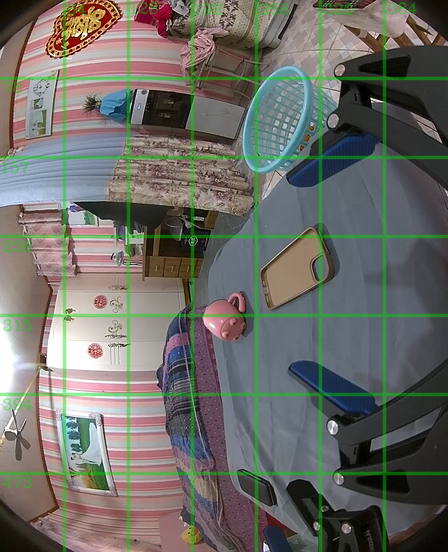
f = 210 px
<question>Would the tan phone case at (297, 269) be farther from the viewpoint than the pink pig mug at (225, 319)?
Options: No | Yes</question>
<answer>No</answer>
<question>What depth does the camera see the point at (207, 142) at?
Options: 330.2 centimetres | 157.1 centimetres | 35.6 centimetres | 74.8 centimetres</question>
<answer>157.1 centimetres</answer>
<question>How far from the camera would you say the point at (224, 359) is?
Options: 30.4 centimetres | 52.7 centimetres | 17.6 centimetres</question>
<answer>52.7 centimetres</answer>
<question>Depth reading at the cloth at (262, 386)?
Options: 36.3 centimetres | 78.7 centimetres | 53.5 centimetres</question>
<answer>36.3 centimetres</answer>
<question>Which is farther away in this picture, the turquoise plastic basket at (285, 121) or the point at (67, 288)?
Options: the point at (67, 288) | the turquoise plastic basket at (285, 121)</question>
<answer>the point at (67, 288)</answer>
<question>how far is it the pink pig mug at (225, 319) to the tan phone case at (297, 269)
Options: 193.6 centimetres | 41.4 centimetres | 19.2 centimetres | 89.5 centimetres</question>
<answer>19.2 centimetres</answer>
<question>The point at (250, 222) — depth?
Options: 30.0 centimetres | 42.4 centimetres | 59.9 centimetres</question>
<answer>42.4 centimetres</answer>
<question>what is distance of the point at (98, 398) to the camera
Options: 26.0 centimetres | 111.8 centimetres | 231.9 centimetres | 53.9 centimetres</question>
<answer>231.9 centimetres</answer>
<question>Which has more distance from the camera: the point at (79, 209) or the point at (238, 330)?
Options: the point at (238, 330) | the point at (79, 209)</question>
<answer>the point at (79, 209)</answer>
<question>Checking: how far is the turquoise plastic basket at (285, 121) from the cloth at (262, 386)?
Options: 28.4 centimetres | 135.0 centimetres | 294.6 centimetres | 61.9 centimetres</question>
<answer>61.9 centimetres</answer>
